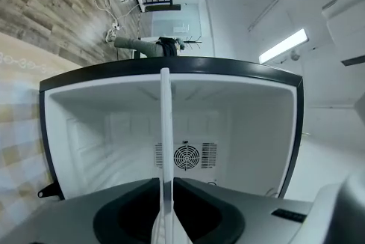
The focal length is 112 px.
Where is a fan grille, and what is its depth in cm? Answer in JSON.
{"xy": [186, 156], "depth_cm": 34.5}
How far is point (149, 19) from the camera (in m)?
2.726
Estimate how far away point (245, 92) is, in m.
0.152
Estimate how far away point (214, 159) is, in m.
0.343
